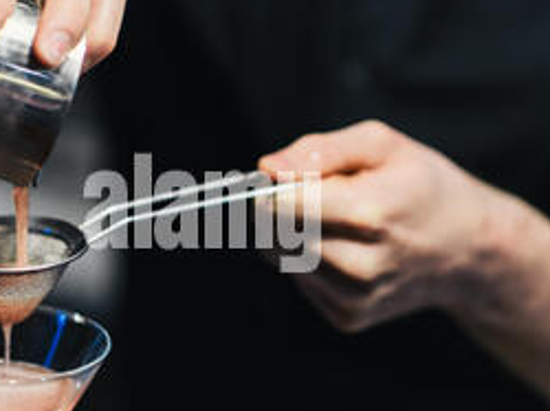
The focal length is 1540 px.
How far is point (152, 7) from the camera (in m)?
0.874
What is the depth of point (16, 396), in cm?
63.3
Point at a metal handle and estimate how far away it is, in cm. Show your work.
Position in the image: (183, 207)
Opposite edges: (80, 227), (298, 181)
Size in the image = √((298 - 80)² + (227 - 181)²) = 223 px
Actual size ≈ 9.0 cm
Distance = focal length × actual size / size in the image = 1540 × 9.0 / 223 = 62.2 cm
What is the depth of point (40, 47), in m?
0.549
